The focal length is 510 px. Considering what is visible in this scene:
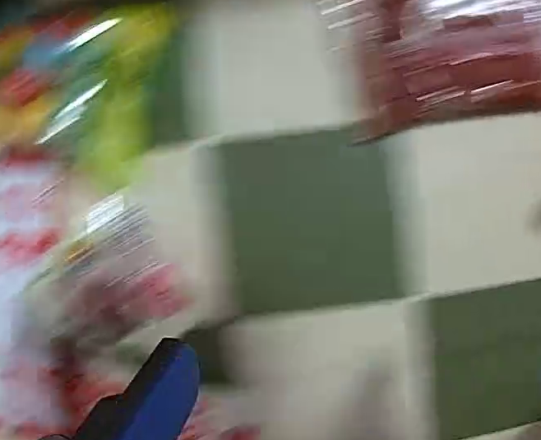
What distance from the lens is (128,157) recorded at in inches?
8.12

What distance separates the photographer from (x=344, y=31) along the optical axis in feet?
0.639

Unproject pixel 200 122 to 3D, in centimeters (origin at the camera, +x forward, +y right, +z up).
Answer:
(20.4, -3.0, 4.0)

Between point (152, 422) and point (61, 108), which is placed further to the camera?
point (61, 108)

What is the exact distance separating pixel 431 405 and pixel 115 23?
0.217m

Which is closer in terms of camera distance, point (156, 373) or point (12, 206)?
point (156, 373)

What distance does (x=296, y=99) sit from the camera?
199 mm

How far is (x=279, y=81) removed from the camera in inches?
7.85

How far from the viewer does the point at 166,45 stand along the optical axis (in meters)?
0.202

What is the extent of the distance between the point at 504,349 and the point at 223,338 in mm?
124

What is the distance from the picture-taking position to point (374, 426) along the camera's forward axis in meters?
0.210

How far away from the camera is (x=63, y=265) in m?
0.212

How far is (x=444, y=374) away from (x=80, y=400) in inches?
6.65

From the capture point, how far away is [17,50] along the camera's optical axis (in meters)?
0.203

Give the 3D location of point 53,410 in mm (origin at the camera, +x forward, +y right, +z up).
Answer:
(220, -111, -92)

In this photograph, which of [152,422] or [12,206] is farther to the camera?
[12,206]

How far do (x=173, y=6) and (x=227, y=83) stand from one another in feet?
0.140

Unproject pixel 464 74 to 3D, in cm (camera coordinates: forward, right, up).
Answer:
(19.0, 7.8, 6.0)

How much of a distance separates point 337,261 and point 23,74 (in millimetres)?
163

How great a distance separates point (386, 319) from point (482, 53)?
120 mm

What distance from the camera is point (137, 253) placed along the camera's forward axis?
0.211 metres
